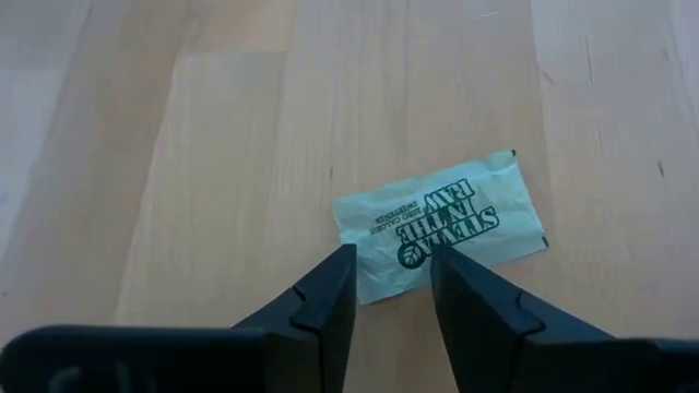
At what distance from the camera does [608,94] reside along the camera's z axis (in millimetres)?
125

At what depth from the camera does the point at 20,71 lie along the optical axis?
159mm

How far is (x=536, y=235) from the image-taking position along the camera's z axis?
0.112 metres

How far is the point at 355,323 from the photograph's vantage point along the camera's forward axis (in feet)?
0.360

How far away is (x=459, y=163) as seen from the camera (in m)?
0.123

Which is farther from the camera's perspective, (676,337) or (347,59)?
(347,59)

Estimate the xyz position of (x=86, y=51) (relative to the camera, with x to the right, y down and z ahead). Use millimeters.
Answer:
(-120, -67, 158)

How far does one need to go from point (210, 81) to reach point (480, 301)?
0.132 m

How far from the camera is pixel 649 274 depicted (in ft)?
0.346

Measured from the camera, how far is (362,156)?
0.128 metres

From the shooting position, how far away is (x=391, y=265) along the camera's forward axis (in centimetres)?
11.3

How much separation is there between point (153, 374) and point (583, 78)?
0.153 meters

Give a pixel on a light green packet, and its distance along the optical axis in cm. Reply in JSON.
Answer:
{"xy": [437, 224], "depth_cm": 11.5}

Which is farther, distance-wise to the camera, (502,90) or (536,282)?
(502,90)

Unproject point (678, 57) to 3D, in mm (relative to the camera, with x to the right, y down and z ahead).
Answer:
(118, -51, 127)

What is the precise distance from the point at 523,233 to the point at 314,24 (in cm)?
11.7

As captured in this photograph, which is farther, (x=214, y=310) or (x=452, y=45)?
(x=452, y=45)

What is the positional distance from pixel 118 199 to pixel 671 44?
0.213 m
